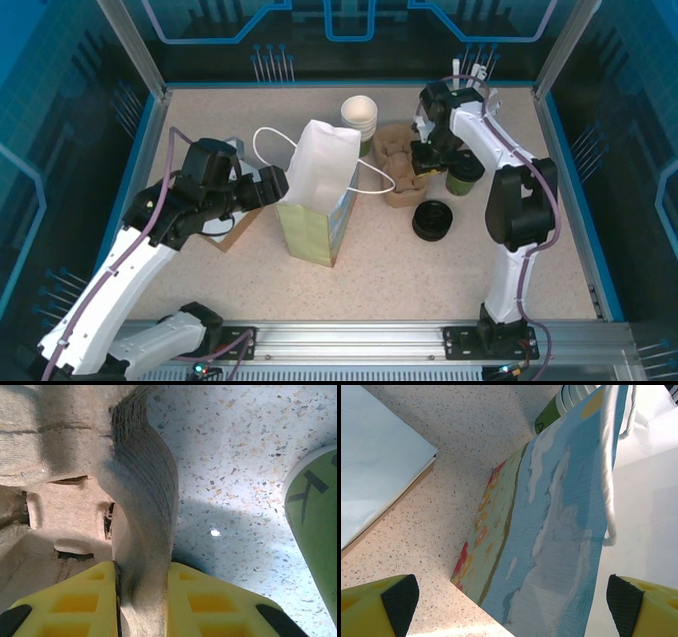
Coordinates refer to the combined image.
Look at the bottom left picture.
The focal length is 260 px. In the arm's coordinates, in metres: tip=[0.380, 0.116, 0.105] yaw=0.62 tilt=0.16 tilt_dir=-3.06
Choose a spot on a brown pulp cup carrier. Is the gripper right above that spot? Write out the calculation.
Brown pulp cup carrier: pixel (44, 417)
Going straight down, the gripper lands at: (142, 576)
Offset right in the image: about -0.024 m
Offset up in the image: about 0.056 m
Image right, in the arm's axes = (cos(yaw), sin(yaw)) = (cos(0.62), sin(0.62)) = (0.814, 0.581)
Image up, in the arm's axes = (-sin(yaw), cos(yaw)) = (-0.581, 0.814)
Move = offset right * image right + offset up * image up = -0.024 * (0.814, 0.581) + 0.056 * (-0.581, 0.814) = (-0.052, 0.032) m
Goal = tip + move = (0.380, 0.116) + (-0.052, 0.032) = (0.328, 0.148) m
Distance to move = sqrt((-0.052)^2 + 0.032^2) = 0.061 m
Lined up (within 0.02 m)? 0.061 >= 0.02, so no
